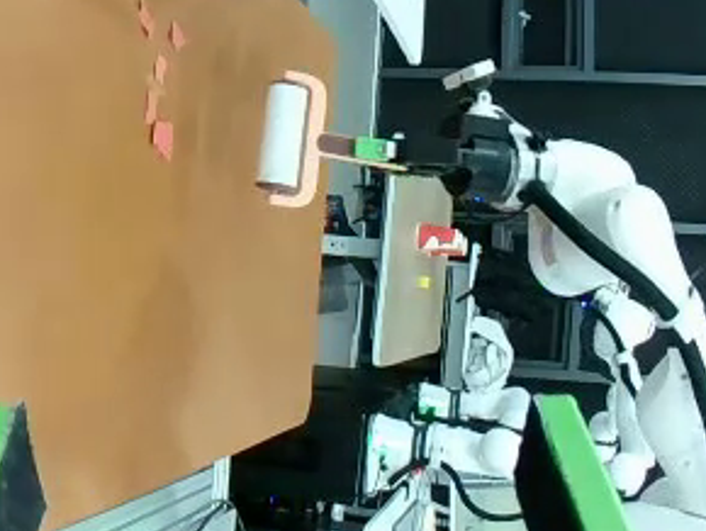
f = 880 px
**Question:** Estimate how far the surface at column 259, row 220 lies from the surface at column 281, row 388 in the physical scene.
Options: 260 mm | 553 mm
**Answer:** 260 mm

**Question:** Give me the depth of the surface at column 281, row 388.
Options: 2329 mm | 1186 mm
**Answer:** 1186 mm

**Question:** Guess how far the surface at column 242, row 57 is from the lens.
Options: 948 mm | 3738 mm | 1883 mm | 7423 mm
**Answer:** 948 mm

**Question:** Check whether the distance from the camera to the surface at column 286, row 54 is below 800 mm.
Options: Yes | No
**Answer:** No

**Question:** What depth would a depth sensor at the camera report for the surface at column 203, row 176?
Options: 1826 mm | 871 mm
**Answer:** 871 mm

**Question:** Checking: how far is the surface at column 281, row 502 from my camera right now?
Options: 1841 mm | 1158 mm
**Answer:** 1841 mm

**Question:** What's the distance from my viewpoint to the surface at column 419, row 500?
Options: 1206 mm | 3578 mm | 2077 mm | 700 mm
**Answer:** 2077 mm

